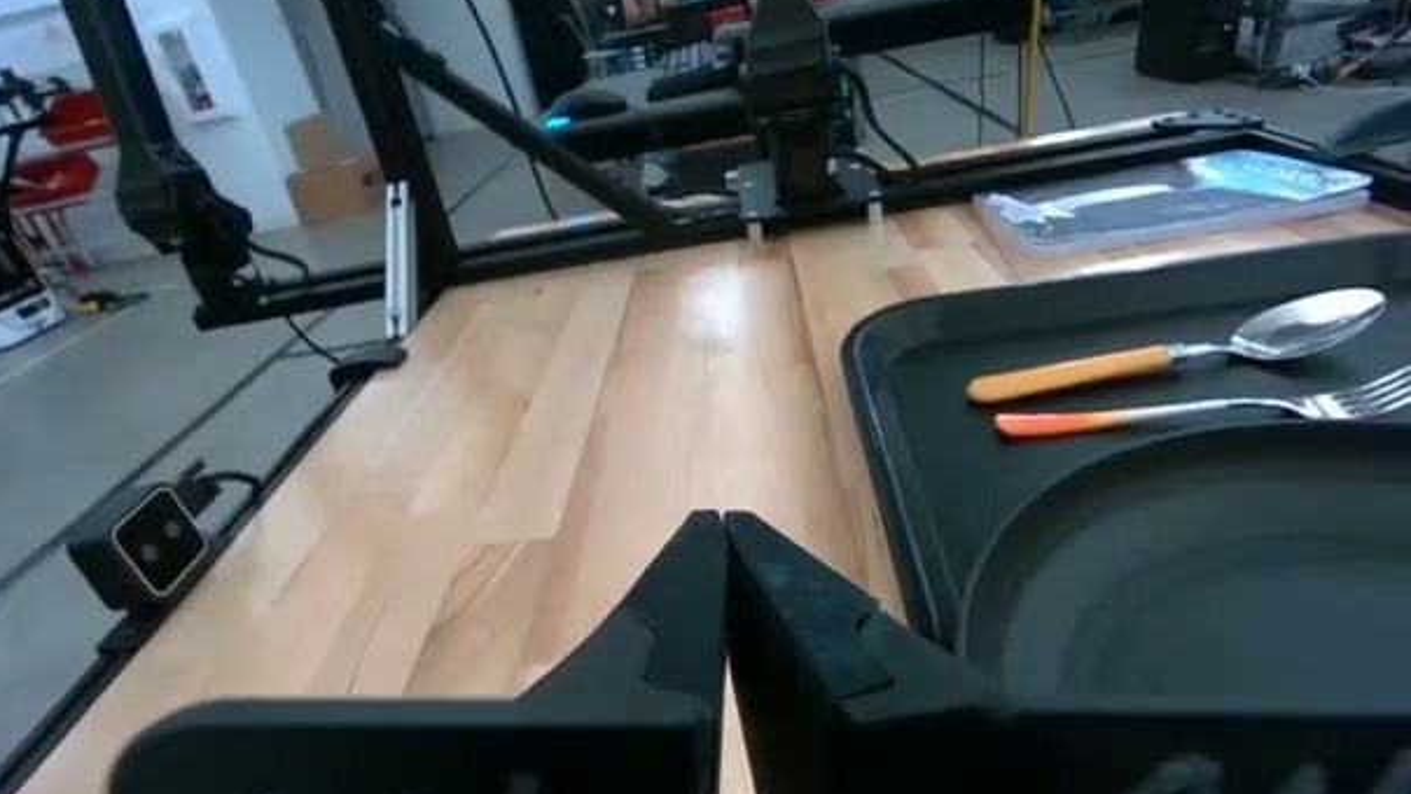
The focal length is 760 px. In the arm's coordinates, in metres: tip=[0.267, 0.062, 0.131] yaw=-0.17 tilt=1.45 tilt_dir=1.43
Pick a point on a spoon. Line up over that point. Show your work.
Spoon: at (1178, 356)
Spot straight below the gripper: below the image
Gap right in the image ~ 0.232 m
Gap up in the image ~ 0.265 m
Image right, in the arm's axes = (cos(yaw), sin(yaw)) = (cos(-0.17), sin(-0.17)) = (0.986, -0.169)
Image up, in the arm's axes = (-sin(yaw), cos(yaw)) = (0.169, 0.986)
Move = gap right * image right + gap up * image up = 0.232 * (0.986, -0.169) + 0.265 * (0.169, 0.986) = (0.274, 0.222) m
New position = tip + move = (0.267, 0.062) + (0.274, 0.222) = (0.541, 0.284) m
Distance to move = sqrt(0.274**2 + 0.222**2) = 0.353 m
Lined up before the move (within 0.02 m)? 0.353 >= 0.02, so no
